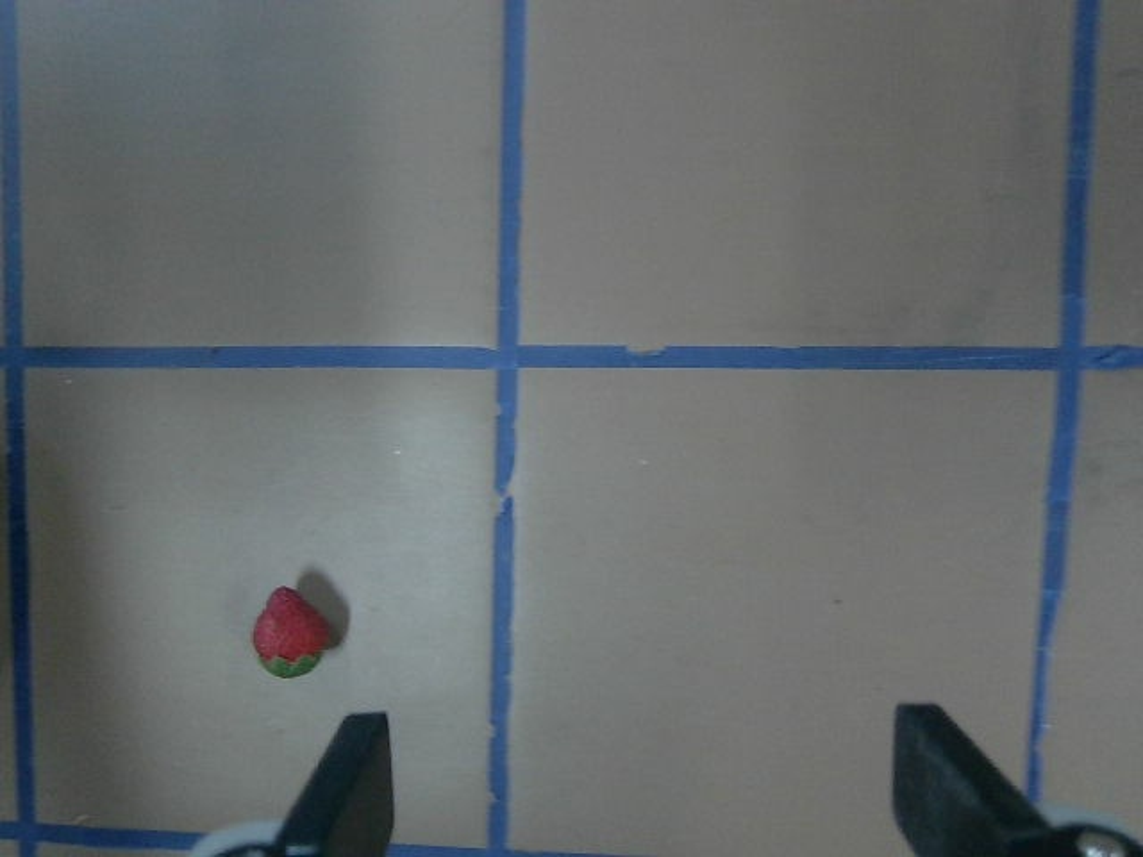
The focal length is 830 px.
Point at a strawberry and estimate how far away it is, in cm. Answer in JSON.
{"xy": [292, 632], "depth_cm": 37.3}
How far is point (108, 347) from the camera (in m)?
0.386
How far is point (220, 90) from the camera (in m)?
0.372
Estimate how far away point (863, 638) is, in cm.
37.1
